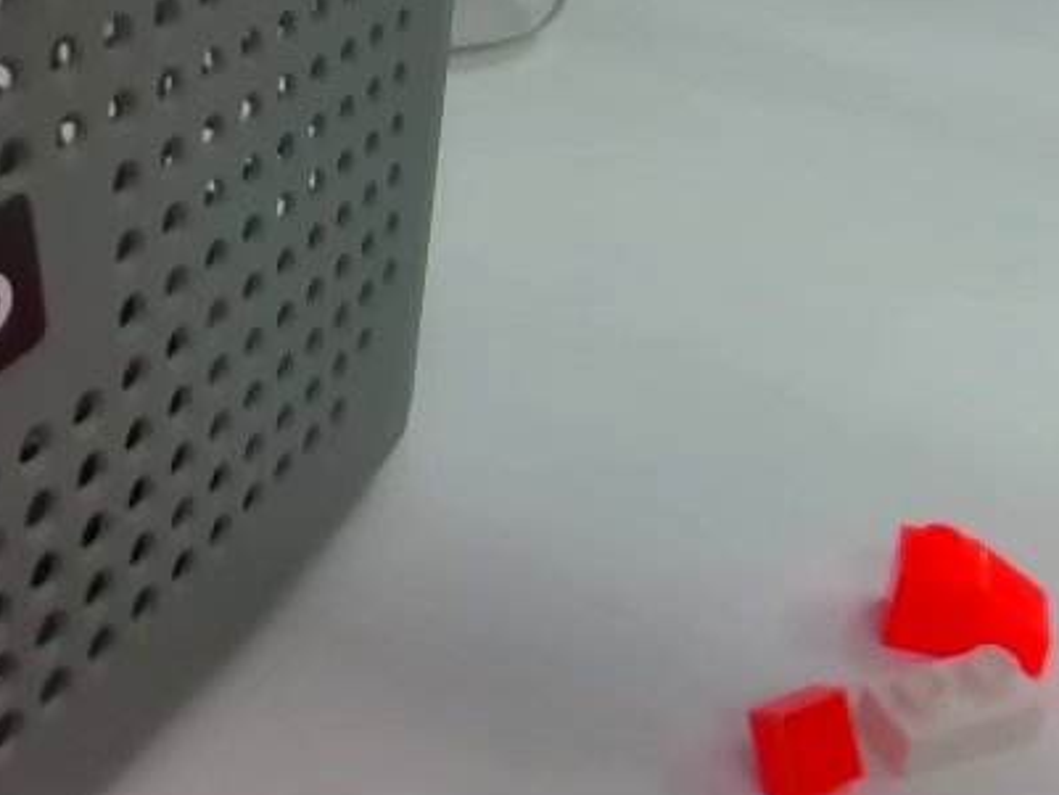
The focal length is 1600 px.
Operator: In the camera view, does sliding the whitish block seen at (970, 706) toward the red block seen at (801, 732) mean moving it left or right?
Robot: Left
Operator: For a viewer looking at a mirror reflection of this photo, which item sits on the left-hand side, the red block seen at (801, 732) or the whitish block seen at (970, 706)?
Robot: The whitish block
